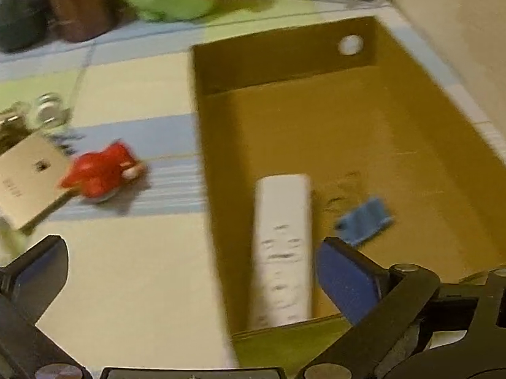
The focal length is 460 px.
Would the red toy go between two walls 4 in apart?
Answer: Yes.
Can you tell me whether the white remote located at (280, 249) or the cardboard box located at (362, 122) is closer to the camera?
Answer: white remote
